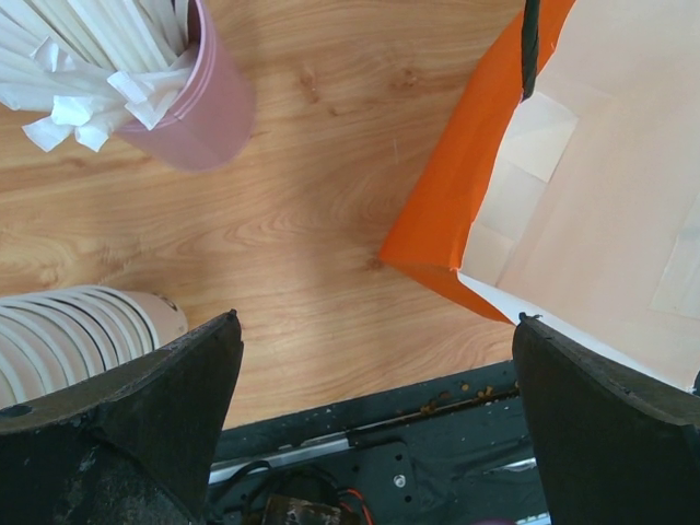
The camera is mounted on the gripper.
Range to point column 444, row 22?
A) 4080 millimetres B) 1928 millimetres C) 911 millimetres D) 430 millimetres
D)
Range to point column 396, row 480?
A) 429 millimetres B) 827 millimetres
A)
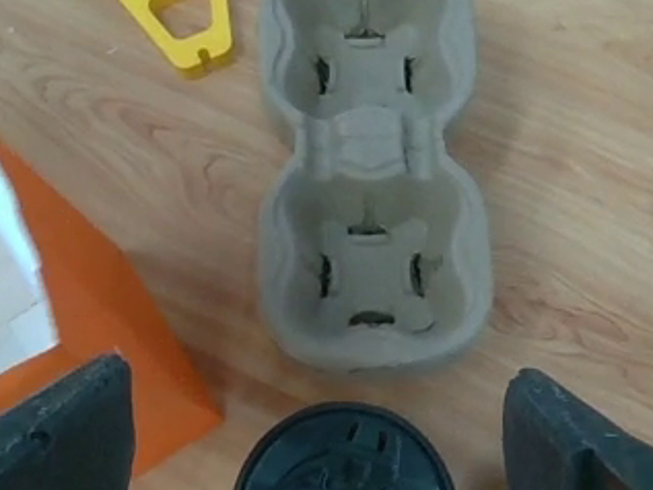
Range to point column 38, row 155?
A) 512 millimetres B) 136 millimetres C) 995 millimetres D) 264 millimetres
A)
Range to point column 649, row 221?
A) 311 millimetres B) 482 millimetres
B)
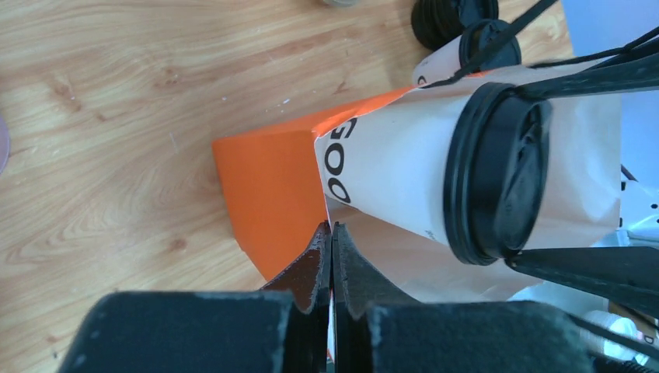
Range to point column 370, row 114?
A) 285 millimetres B) 108 millimetres C) 175 millimetres D) 67 millimetres
C)
Range to point column 506, row 183?
A) 135 millimetres B) 265 millimetres C) 523 millimetres
A)
